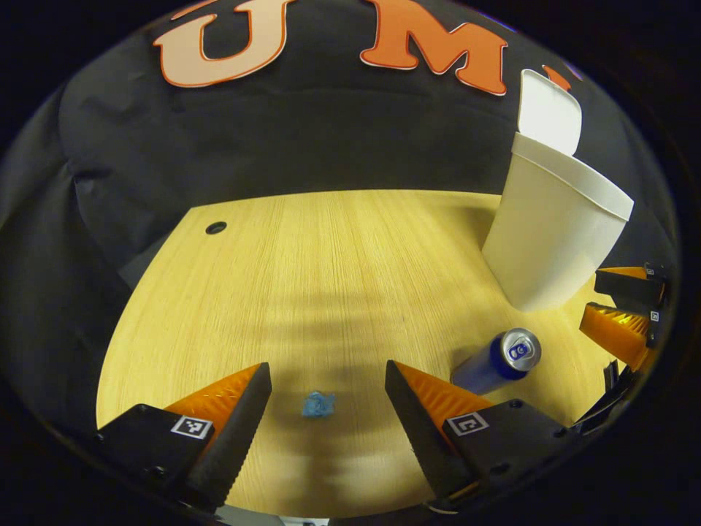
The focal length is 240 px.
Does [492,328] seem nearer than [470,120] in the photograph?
Yes

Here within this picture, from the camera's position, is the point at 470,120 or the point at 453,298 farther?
the point at 470,120

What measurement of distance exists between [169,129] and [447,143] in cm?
66.7

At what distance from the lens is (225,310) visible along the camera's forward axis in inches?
11.89

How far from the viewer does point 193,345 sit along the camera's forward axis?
0.818 feet

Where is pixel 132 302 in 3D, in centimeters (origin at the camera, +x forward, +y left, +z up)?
(28.3, 39.6, -8.3)

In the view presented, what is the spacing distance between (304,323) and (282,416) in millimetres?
142

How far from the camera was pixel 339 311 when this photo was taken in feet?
1.023

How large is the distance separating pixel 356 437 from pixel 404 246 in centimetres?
35.1

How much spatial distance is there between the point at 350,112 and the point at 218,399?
55.2 centimetres

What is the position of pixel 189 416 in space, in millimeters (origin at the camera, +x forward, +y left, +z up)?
(64, 69, -79)

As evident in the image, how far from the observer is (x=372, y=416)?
0.203 m

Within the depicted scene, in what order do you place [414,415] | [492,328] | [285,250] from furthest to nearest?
[285,250] > [492,328] > [414,415]

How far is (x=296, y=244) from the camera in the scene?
0.418m

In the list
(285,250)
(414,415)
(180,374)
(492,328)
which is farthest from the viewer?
(285,250)

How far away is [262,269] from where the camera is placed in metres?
0.370

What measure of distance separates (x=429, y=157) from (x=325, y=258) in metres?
0.412

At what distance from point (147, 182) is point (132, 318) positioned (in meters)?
0.412

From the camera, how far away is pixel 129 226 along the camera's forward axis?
0.436 m

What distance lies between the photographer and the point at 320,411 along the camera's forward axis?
0.200 metres

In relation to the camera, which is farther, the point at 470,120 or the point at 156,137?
the point at 470,120

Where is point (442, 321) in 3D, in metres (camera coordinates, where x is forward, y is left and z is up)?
(0.302, -0.130, -0.091)

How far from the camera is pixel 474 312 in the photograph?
0.311 meters
